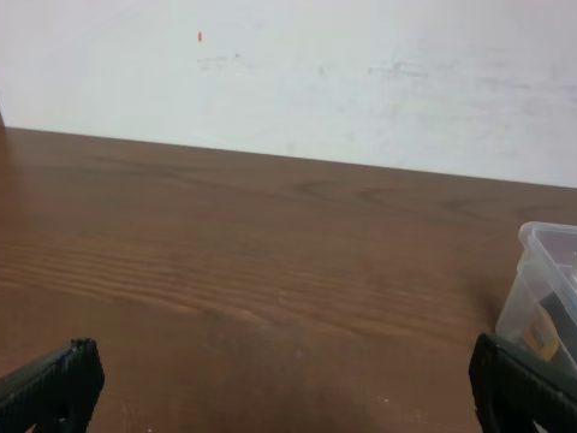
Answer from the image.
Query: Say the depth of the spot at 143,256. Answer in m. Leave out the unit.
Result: 0.385
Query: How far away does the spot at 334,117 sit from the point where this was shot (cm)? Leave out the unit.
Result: 57.9
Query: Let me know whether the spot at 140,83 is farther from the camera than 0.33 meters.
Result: yes
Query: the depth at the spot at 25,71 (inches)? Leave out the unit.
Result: 23.3
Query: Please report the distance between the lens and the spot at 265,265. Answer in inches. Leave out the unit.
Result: 15.3
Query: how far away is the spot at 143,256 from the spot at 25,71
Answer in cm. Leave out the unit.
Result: 43.0
